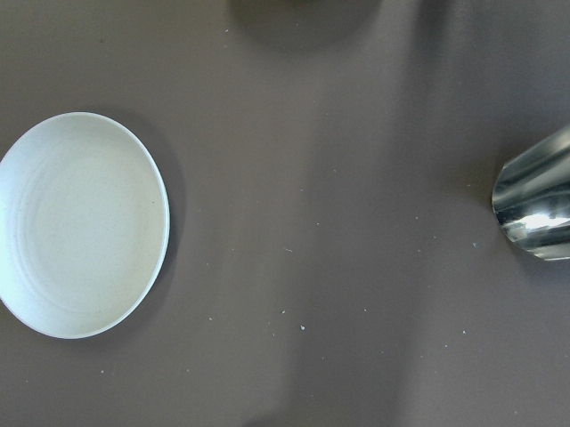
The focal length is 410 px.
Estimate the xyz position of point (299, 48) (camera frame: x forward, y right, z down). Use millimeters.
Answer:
(322, 11, -128)

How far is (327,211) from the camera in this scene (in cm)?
30.9

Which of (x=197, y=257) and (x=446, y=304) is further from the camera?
(x=197, y=257)

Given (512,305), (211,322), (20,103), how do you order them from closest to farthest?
(512,305) < (211,322) < (20,103)

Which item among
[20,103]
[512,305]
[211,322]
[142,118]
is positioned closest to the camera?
[512,305]

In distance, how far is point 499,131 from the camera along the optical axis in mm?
282

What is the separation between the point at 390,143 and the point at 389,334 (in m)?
0.137

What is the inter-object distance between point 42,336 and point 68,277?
0.225 ft

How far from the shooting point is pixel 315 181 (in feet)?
1.025

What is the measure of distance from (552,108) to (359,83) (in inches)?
5.13

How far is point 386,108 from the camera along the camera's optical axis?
0.989 ft

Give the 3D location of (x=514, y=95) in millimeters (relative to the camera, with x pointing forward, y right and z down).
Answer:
(279, 155, -79)

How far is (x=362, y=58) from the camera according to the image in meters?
0.308

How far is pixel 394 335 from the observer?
29.1 centimetres

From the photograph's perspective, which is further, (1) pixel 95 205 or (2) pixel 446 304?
(1) pixel 95 205

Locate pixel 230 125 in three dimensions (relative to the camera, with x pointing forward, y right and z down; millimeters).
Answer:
(333, -45, -70)

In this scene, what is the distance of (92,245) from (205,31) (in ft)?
0.682

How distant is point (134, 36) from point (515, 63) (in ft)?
1.003

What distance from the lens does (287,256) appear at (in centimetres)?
31.5

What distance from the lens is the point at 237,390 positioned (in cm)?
32.0

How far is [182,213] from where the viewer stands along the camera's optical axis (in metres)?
0.342

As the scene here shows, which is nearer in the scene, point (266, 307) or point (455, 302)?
point (455, 302)

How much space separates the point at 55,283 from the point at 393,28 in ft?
1.161
